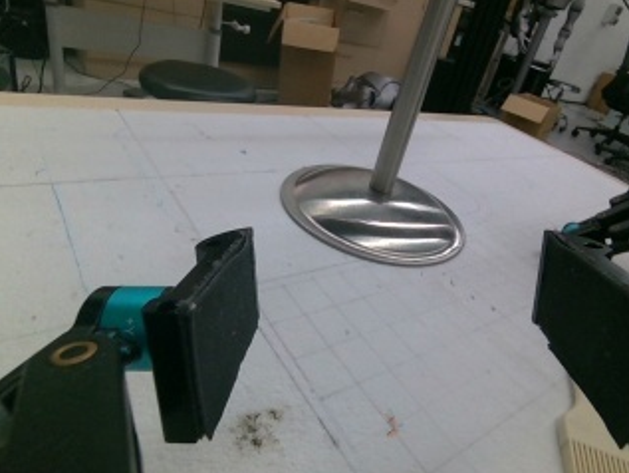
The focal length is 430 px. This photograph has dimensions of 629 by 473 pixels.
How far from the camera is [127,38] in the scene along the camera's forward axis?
178.4 centimetres

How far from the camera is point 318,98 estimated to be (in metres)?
2.354

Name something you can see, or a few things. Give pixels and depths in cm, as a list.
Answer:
- brush (594,450): 18.5 cm

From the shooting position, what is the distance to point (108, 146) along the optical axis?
341 millimetres

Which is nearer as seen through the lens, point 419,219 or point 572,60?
point 419,219

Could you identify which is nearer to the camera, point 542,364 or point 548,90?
point 542,364

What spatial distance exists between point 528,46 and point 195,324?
3.807 metres

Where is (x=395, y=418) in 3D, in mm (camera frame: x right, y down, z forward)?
(35, 78, 183)

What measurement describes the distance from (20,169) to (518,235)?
370mm

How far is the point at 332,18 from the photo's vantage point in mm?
2560

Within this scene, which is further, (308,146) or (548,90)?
(548,90)

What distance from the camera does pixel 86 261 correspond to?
23.0 cm

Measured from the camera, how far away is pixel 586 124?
3.619 meters

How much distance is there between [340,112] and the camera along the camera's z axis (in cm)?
55.2

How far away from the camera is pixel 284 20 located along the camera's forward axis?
2.296 meters

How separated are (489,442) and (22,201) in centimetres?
27.7

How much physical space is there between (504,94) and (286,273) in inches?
147.32

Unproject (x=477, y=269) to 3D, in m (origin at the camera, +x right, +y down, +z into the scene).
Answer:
(0.116, 0.023, 0.298)
